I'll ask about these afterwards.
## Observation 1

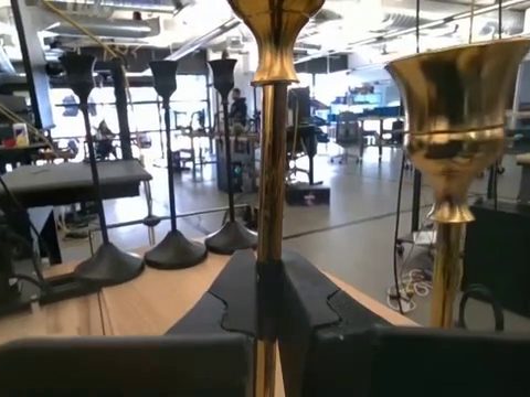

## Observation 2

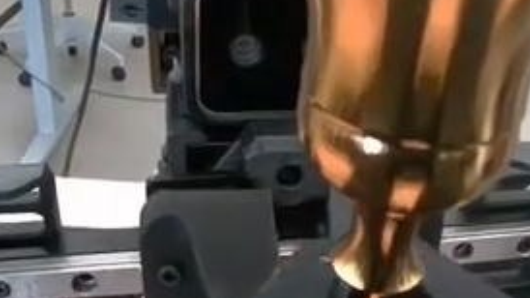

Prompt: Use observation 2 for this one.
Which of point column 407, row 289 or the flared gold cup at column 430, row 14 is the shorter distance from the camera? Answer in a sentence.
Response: The flared gold cup at column 430, row 14 is the nearer one.

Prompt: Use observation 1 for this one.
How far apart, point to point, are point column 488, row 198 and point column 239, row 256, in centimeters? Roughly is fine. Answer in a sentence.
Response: They're about 263 centimeters apart.

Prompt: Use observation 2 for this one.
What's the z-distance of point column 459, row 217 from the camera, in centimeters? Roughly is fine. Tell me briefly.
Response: Around 17 centimeters.

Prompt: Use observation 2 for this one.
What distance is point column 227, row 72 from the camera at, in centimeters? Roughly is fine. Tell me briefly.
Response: Estimated at 16 centimeters.

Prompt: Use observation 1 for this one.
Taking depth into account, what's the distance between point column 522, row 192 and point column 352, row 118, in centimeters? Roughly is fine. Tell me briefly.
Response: About 343 centimeters apart.

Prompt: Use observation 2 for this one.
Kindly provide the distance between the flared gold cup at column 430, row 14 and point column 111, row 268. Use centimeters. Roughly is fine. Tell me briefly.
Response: approx 12 centimeters

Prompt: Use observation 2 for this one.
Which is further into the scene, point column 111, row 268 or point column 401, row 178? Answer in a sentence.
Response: I'd go with point column 111, row 268.

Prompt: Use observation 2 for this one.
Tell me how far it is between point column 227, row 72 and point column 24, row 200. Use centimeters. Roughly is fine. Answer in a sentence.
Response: It comes to 6 centimeters.

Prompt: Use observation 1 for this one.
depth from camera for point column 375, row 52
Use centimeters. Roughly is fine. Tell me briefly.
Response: 537 centimeters, roughly.

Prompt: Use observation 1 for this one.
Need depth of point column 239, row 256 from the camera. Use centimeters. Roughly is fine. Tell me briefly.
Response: 9 centimeters or so.

